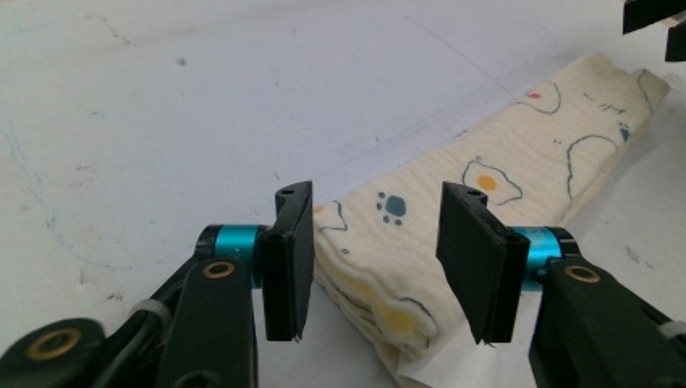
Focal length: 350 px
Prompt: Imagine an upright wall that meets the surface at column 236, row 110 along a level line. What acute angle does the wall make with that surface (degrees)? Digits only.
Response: 90

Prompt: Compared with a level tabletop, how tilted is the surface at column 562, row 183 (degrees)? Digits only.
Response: 2

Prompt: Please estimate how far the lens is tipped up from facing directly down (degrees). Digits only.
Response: 38

